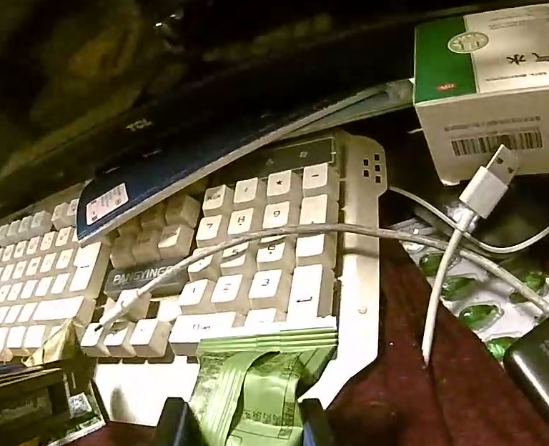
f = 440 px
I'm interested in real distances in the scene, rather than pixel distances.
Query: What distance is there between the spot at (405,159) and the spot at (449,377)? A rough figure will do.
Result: I'd say 117 mm.
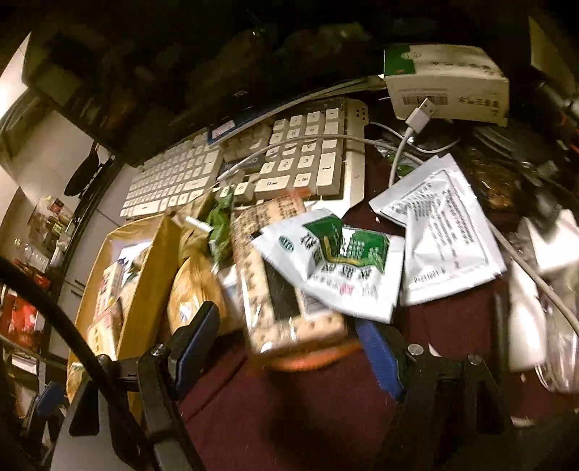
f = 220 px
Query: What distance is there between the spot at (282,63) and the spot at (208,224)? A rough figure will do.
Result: I'd say 181 mm.
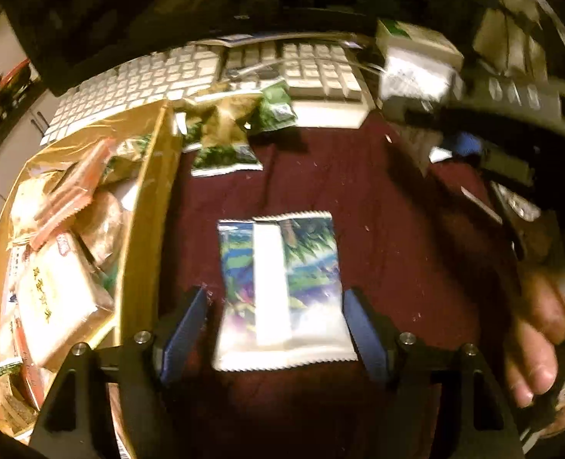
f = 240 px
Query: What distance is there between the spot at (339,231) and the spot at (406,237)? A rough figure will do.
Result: I'd say 47 mm.
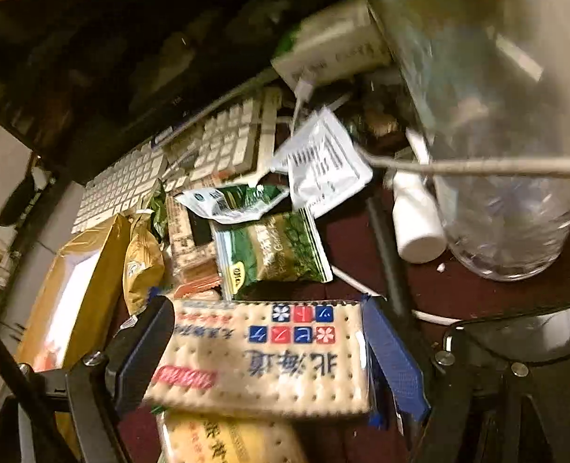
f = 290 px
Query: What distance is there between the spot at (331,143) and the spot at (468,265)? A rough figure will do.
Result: I'd say 119 mm.
